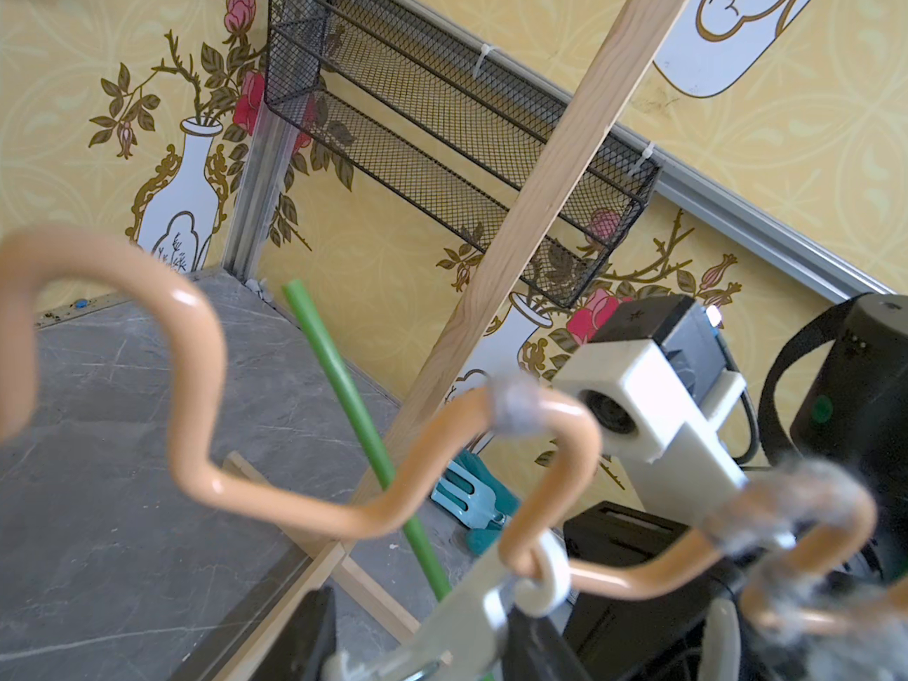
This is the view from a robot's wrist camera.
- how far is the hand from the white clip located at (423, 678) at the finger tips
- That's about 1.0 centimeters.
